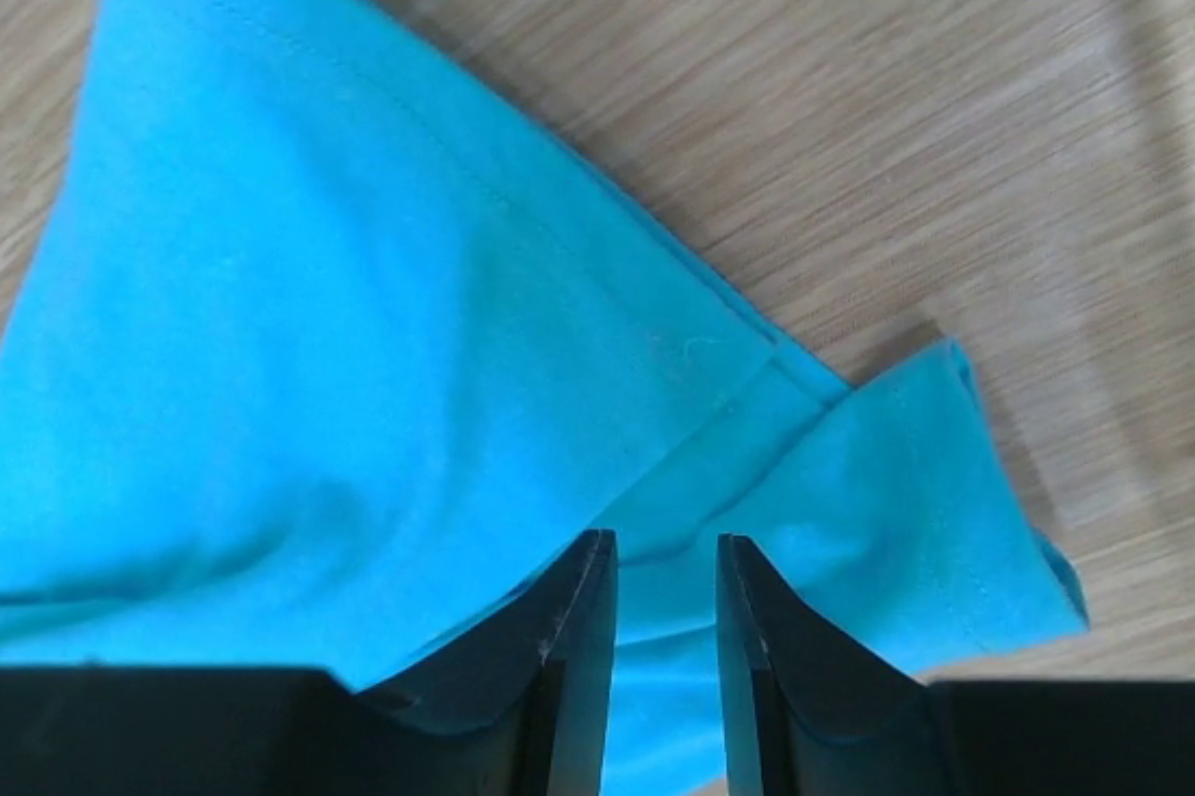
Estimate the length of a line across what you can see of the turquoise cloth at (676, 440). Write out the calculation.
Physical size ≈ 21.9 cm
Edges: (30, 272), (1035, 534)
Size in the image = sqrt((1035 - 30)^2 + (534 - 272)^2) = 1039 px
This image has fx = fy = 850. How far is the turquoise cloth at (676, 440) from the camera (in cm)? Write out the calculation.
Distance from the camera = focal length * physical size / size in the image = 850 * 21.9 / 1039 = 17.9 cm
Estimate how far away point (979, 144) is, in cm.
14.3
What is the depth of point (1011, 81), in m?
0.138
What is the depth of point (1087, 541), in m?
0.168
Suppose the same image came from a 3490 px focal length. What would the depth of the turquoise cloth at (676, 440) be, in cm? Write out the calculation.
Distance from the camera = focal length * physical size / size in the image = 3490 * 21.9 / 1039 = 73.6 cm
